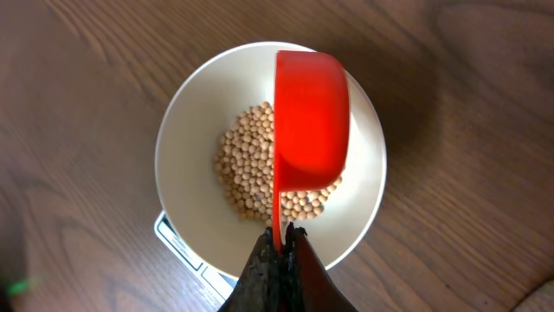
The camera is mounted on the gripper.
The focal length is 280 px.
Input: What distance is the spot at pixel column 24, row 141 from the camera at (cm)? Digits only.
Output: 39
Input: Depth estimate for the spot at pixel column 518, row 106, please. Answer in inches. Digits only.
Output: 9
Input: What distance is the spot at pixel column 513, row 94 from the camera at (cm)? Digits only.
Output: 24
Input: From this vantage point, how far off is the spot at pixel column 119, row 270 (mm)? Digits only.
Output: 347
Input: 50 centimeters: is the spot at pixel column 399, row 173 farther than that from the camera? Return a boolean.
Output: False
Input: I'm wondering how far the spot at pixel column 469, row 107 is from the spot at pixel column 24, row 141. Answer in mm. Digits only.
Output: 549
